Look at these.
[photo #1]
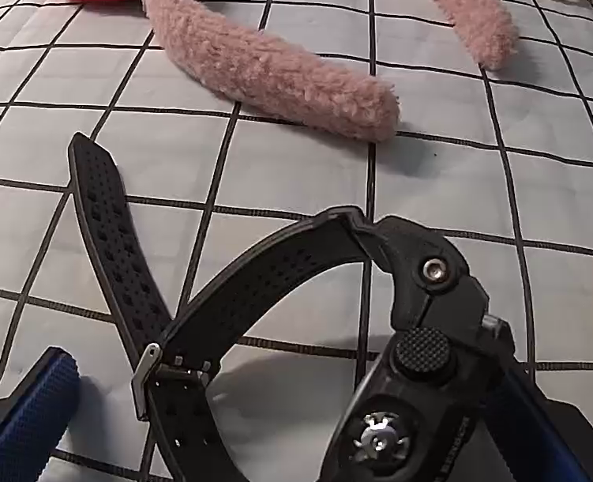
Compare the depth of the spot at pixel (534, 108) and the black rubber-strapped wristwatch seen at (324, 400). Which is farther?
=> spot at pixel (534, 108)
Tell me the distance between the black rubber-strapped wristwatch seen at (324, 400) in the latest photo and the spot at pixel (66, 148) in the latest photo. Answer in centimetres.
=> 11.7
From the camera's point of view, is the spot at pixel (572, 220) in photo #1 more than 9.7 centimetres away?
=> yes
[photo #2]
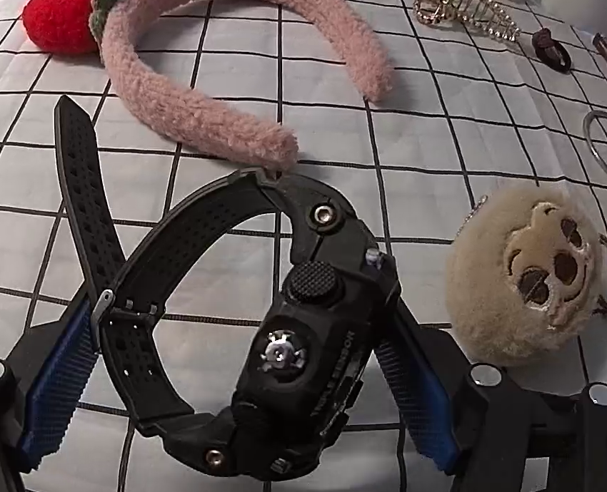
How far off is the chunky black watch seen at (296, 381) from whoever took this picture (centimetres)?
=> 6.9
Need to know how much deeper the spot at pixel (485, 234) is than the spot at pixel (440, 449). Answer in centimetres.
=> 7.2
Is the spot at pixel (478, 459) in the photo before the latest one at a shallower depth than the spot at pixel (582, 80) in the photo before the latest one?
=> yes
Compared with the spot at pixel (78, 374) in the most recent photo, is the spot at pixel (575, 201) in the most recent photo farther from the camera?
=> yes
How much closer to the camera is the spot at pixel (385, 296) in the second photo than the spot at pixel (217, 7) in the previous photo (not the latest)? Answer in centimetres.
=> 11.5
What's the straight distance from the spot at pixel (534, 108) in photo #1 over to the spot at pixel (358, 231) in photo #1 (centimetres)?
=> 12.5
